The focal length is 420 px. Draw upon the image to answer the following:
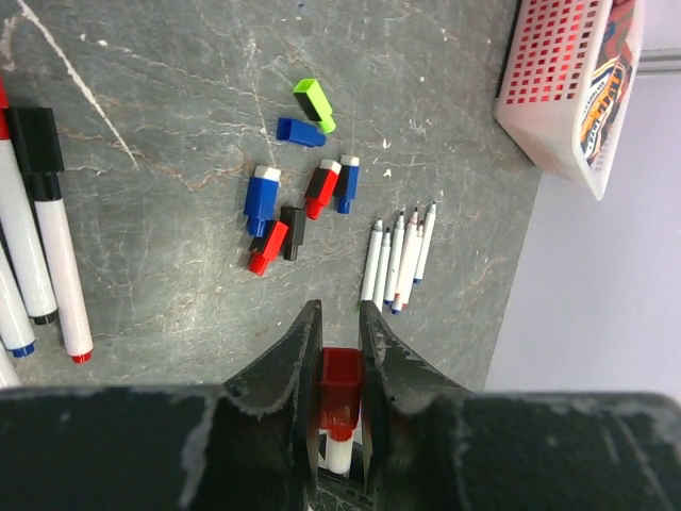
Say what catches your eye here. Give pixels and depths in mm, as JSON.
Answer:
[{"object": "white pen barrel", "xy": [338, 452], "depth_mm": 141}, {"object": "red pen cap", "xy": [341, 385], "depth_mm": 107}]

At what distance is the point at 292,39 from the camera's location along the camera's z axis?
23.9 cm

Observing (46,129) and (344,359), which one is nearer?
(344,359)

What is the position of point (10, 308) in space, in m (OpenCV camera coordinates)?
(-0.125, 0.020, 0.152)

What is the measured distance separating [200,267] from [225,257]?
16mm

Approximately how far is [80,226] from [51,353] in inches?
2.19

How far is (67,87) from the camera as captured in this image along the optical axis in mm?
159

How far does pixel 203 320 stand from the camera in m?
0.233

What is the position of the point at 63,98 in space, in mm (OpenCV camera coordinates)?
(-109, -60, 158)

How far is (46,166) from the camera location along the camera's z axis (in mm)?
149

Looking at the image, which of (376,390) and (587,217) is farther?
(587,217)

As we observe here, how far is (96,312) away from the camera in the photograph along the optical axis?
185 mm

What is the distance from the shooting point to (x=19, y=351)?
15.8 cm

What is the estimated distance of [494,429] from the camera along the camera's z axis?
32 mm

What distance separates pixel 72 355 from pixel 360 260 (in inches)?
8.53

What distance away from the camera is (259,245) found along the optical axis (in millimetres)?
244

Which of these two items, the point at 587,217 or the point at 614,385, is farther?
the point at 587,217

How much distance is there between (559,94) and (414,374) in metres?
0.455
